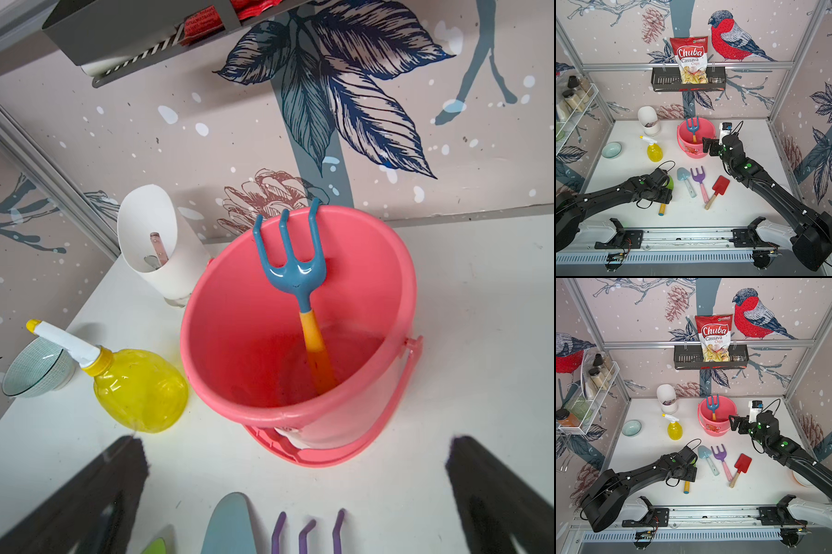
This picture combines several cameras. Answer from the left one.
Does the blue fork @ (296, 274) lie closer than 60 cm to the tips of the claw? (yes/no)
yes
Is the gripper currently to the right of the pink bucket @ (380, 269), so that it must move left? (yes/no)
no
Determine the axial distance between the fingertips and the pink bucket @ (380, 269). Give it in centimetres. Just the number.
21.9
